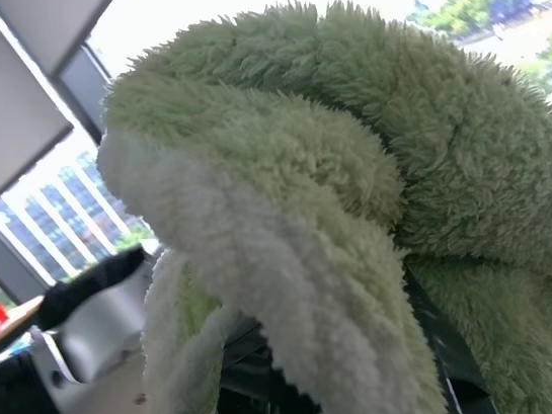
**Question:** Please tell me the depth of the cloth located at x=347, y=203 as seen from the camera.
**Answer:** ~6.2 cm.

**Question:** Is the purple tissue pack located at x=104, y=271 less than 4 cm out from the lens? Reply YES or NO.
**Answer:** No purple tissue pack in view, so I can't say.

